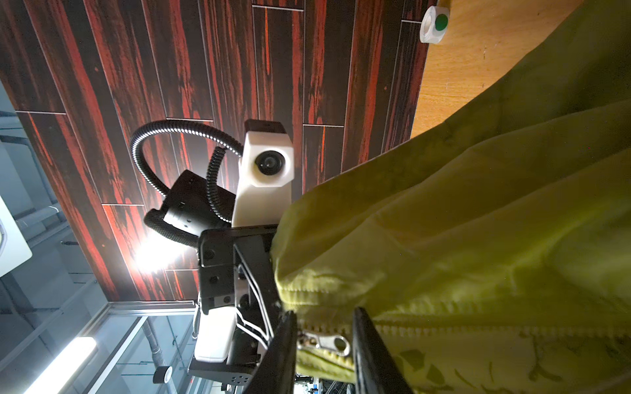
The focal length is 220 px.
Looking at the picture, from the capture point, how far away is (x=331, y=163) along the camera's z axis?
0.638 metres

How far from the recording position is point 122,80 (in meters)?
0.510

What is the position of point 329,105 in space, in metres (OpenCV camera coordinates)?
(0.019, -0.219, 0.573)

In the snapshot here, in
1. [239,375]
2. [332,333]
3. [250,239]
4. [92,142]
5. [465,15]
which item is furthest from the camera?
[92,142]

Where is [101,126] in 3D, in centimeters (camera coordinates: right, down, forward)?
(-54.6, -15.9, 54.4)

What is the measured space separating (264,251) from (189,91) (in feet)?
1.773

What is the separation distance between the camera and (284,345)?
0.074 metres

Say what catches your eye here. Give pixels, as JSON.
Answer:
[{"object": "zipper teeth", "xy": [478, 332]}]

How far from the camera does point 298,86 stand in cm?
54.8

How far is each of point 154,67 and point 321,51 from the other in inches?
15.24

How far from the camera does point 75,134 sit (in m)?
0.547

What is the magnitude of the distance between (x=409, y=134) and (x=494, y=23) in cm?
32.2

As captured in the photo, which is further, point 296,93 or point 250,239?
point 296,93

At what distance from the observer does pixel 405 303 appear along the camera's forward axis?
0.332 feet

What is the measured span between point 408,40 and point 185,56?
52.3 cm

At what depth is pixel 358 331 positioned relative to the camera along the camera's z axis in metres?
0.079

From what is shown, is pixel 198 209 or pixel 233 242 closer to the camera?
pixel 233 242

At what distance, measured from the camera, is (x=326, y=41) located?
515 millimetres
